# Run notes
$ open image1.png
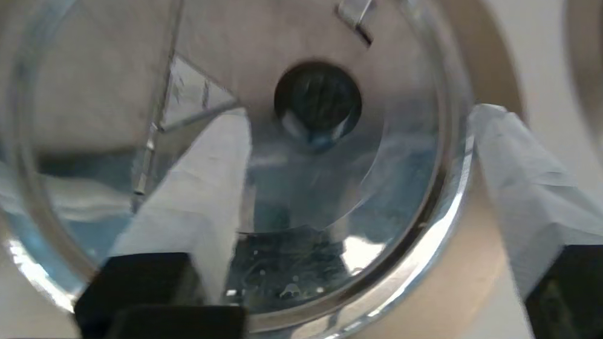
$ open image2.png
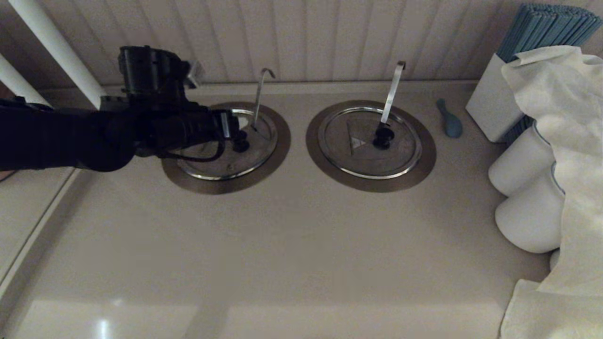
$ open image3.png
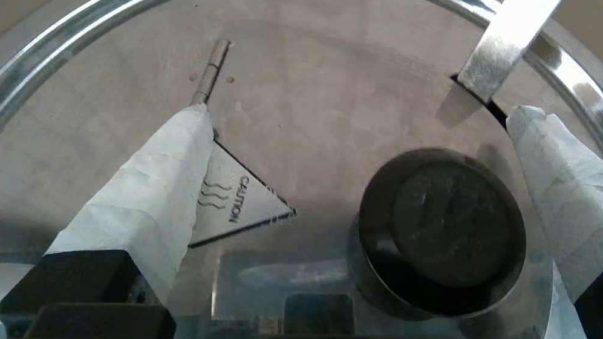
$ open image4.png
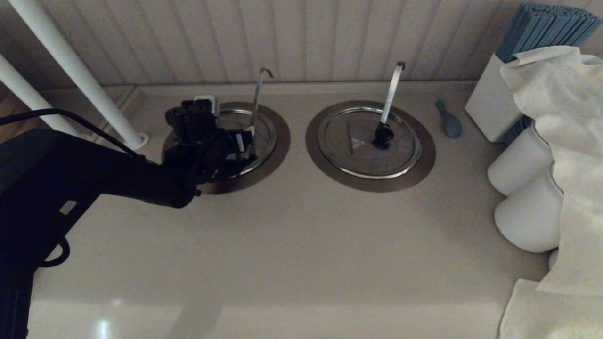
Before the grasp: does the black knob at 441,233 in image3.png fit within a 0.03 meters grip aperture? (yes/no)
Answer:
No
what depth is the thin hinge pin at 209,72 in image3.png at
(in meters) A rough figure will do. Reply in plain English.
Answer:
About 0.15 meters from the camera.
